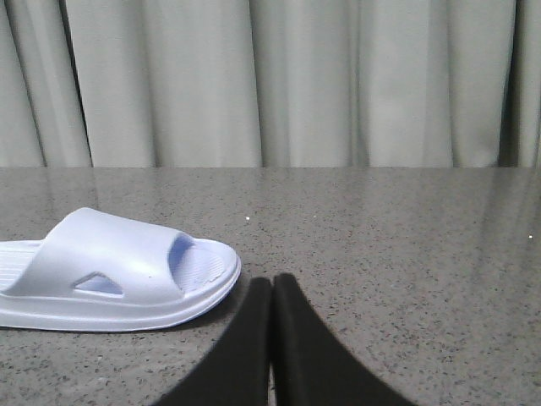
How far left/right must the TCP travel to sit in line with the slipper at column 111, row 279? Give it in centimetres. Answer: Left: 10.1 centimetres
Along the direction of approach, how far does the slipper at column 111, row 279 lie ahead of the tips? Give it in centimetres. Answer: 13.0 centimetres
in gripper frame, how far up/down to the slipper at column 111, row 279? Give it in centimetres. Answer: Down: 7.2 centimetres
